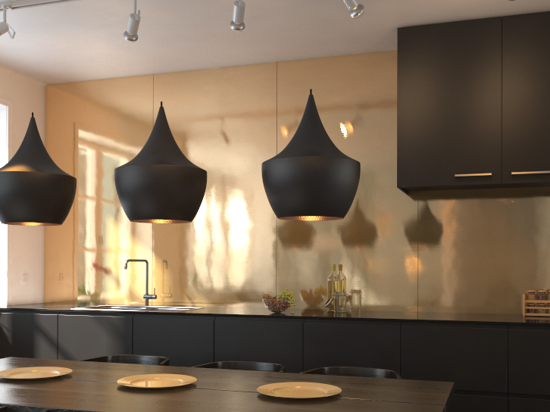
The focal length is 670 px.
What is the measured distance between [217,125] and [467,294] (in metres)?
2.32

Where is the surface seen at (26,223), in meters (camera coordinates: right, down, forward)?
(-1.25, 0.09, 3.36)

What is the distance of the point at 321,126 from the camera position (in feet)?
9.17

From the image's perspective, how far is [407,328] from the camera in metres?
4.09

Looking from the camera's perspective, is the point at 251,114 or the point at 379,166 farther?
the point at 251,114

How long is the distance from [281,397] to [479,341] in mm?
1755

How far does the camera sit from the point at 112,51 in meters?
5.03

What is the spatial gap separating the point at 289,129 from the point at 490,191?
156 centimetres

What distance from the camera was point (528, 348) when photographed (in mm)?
3854

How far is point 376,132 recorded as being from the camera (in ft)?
16.3

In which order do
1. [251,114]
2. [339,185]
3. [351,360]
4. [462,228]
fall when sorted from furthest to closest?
[251,114] → [462,228] → [351,360] → [339,185]

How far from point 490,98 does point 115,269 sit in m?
3.22

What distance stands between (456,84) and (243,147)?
67.9 inches

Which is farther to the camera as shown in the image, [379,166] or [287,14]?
[379,166]

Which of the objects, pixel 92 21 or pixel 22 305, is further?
pixel 22 305

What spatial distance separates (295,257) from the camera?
16.7 feet

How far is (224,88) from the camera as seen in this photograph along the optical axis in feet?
17.7

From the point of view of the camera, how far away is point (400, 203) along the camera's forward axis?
4.87 meters

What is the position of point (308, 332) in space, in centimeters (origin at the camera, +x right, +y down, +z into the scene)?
(22, 82, 428)

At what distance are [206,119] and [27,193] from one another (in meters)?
2.51

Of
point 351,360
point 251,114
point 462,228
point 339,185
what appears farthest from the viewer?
point 251,114

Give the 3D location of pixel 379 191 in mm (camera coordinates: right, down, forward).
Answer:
(768, -106, 4927)

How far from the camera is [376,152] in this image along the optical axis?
4.96m
